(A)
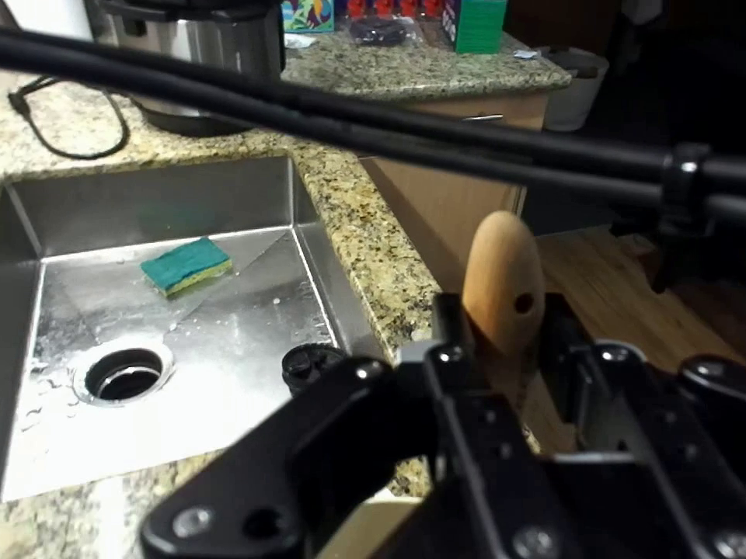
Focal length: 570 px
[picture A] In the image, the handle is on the right.
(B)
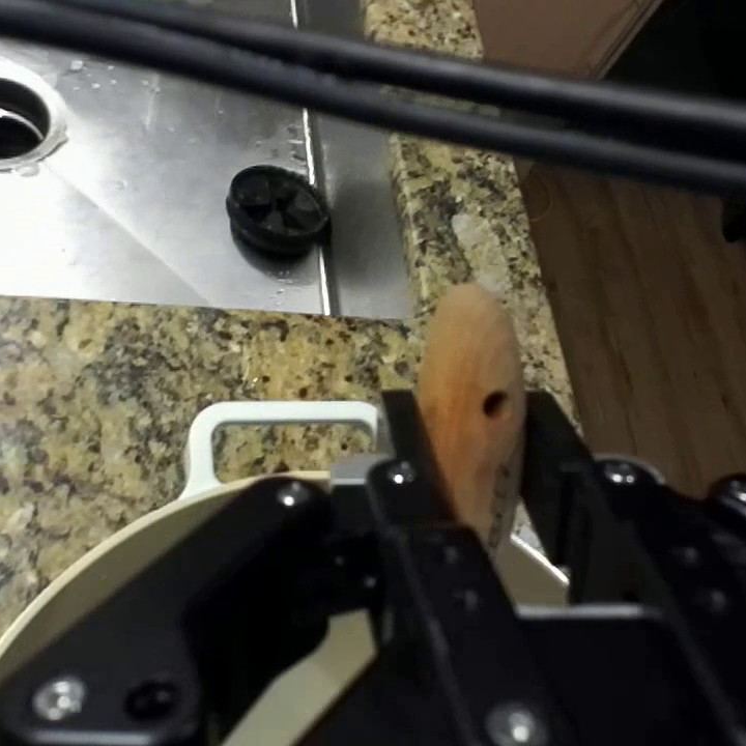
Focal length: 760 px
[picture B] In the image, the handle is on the left.
